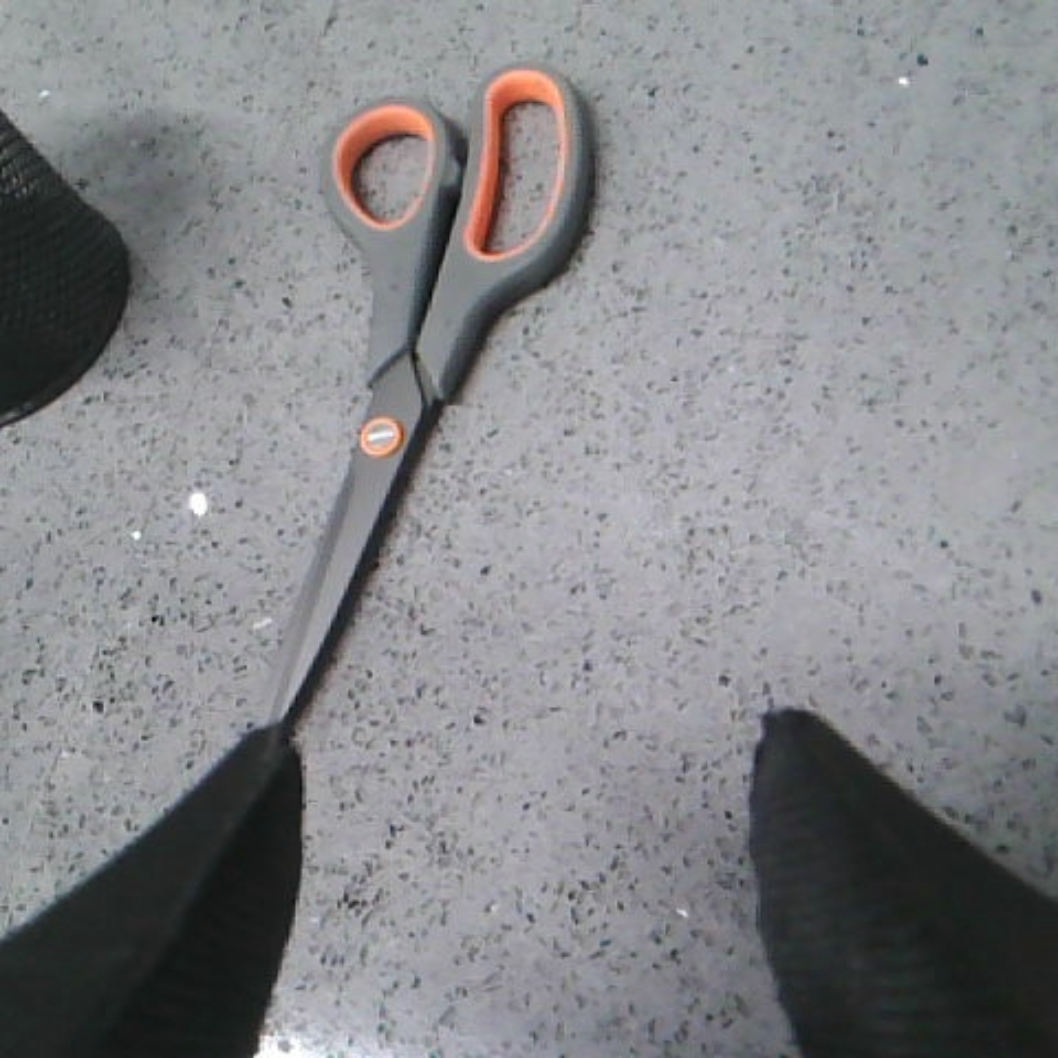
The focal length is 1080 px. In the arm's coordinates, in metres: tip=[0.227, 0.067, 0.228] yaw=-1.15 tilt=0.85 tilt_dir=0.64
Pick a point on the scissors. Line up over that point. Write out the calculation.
Scissors: at (444, 287)
Where the gripper would land: (685, 914)
Gap right in the picture ≈ -0.047 m
Gap up in the picture ≈ 0.155 m
Picture right, in the arm's axes = (cos(yaw), sin(yaw)) = (cos(-1.15), sin(-1.15)) = (0.408, -0.913)
Picture up, in the arm's axes = (-sin(yaw), cos(yaw)) = (0.913, 0.408)
Move = gap right × picture right + gap up × picture up = -0.047 × (0.408, -0.913) + 0.155 × (0.913, 0.408) = (0.122, 0.106) m
New position = tip + move = (0.227, 0.067) + (0.122, 0.106) = (0.349, 0.173) m
Distance to move = √(0.122² + 0.106²) = 0.162 m
Lined up already (within 0.02 m)? 0.162 ≥ 0.02, so no
